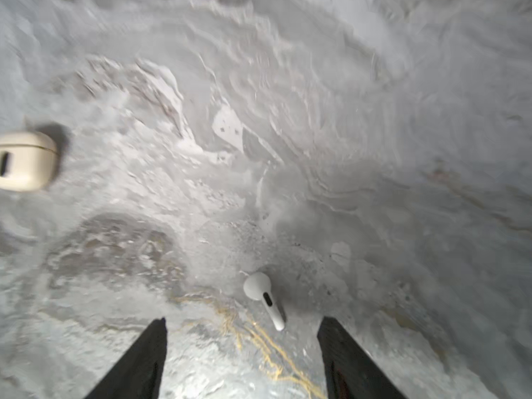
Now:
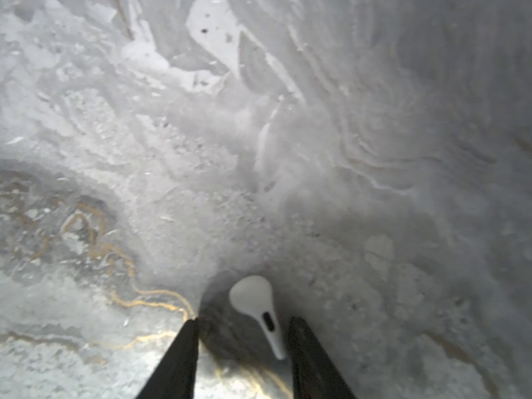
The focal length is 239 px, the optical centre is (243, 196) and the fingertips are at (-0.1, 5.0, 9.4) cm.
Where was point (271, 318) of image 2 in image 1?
[269, 297]
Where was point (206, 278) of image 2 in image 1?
[229, 279]
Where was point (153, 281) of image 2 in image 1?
[195, 283]
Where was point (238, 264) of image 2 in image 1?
[249, 268]
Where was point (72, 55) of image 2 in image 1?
[148, 150]
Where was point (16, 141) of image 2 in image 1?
[115, 201]
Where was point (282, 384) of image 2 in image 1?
[284, 354]
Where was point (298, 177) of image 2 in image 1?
[283, 208]
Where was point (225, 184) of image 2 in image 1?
[238, 216]
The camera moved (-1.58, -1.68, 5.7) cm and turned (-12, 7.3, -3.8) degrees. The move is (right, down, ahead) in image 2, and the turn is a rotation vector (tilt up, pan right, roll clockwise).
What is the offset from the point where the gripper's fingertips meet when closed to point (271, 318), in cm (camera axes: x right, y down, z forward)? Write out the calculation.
In image 1: (269, 297)
Lens distortion: small
Without the rotation = (269, 297) rotated by (12, -7.3, 3.8) degrees = (233, 242)
Shift in y = 242 - 318 = -76 px
Pixels from centre = 242 - 196 = 46 px
Depth = (focal length × move down - pixels from centre × move ahead) / shift = (239 × (-1.68) - 46 × 5.7) / (-76) = (-401.52 - 262.2) / (-76) = -663.72 / (-76) = 8.7 cm
Right of the camera ≈ 1.0 cm
Down from the camera ≈ 4.2 cm
From the fingertips = (right, down, depth) - fingertips = (1.0, 4.2, 8.7) - (-0.1, 5.0, 9.4) = (1.1, -0.8, -0.7) cm
Between the fingers? maybe
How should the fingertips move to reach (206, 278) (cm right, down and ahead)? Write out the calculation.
In image 1: (229, 279)
Lens distortion: small
Without the rotation = (229, 279) rotated by (12, -7.3, 3.8) degrees = (196, 225)
Shift in y = 225 - 278 = -53 px
Pixels from centre = 225 - 196 = 29 px
Depth = (focal length × move down - pixels from centre × move ahead) / shift = (239 × (-1.68) - 29 × 5.7) / (-53) = (-401.52 - 165.3) / (-53) = -566.82 / (-53) = 10.7 cm
Right of the camera ≈ -1.7 cm
Down from the camera ≈ 3.4 cm
From the fingertips = (right, down, depth) - fingertips = (-1.7, 3.4, 10.7) - (-0.1, 5.0, 9.4) = (-1.6, -1.6, 1.3) cm
Between the fingers? no
